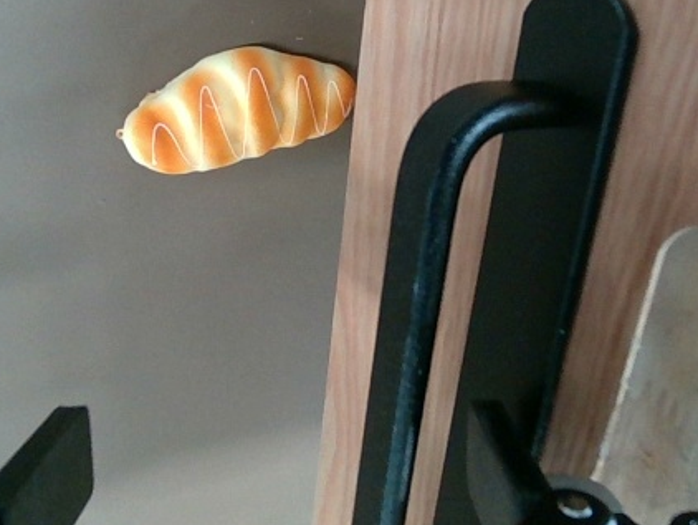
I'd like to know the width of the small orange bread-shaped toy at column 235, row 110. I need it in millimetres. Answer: Width-wise, the small orange bread-shaped toy at column 235, row 110 comes in at 60 millimetres.
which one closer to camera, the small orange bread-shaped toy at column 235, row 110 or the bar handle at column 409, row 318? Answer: Between the small orange bread-shaped toy at column 235, row 110 and the bar handle at column 409, row 318, the lens is nearest to the bar handle.
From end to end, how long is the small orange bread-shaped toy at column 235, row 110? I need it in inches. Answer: The real-world length of the small orange bread-shaped toy at column 235, row 110 comes to approximately 5.3 inches.
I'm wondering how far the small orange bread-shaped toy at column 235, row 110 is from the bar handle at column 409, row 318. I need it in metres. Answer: Taking depth into account, the bar handle at column 409, row 318 and the small orange bread-shaped toy at column 235, row 110 are 0.230 metres apart.
